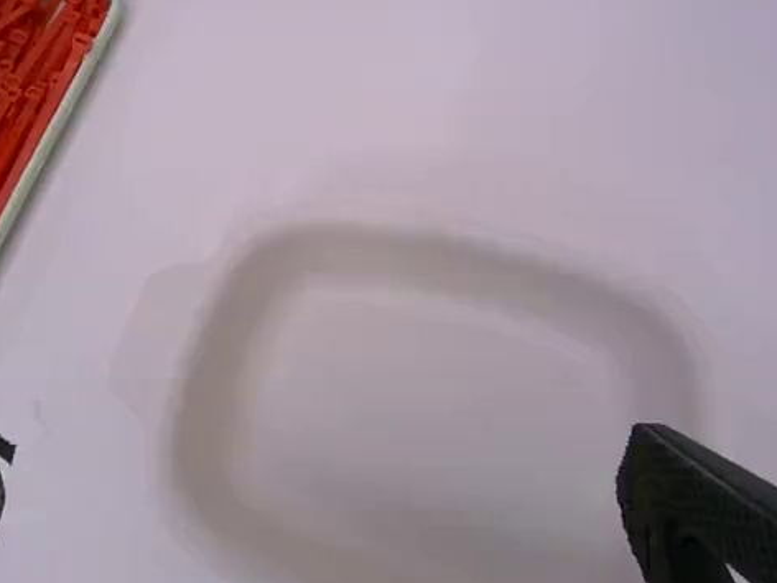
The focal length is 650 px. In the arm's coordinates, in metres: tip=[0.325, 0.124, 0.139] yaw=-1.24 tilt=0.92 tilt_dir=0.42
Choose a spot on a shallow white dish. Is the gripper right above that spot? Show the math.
Shallow white dish: pixel (427, 404)
Going straight down, the gripper lands at: (374, 516)
Offset right in the image ≈ 0.024 m
Offset up in the image ≈ 0.042 m
Image right, in the arm's axes = (cos(yaw), sin(yaw)) = (cos(-1.24), sin(-1.24)) = (0.325, -0.946)
Image up, in the arm's axes = (-sin(yaw), cos(yaw)) = (0.946, 0.325)
Move = offset right × image right + offset up × image up = 0.024 × (0.325, -0.946) + 0.042 × (0.946, 0.325) = (0.048, -0.009) m
Target = tip + move = (0.325, 0.124) + (0.048, -0.009) = (0.373, 0.115) m
Distance to move = √(0.048² + (-0.009)²) = 0.049 m
Lined up (within 0.02 m)? 0.049 ≥ 0.02, so no
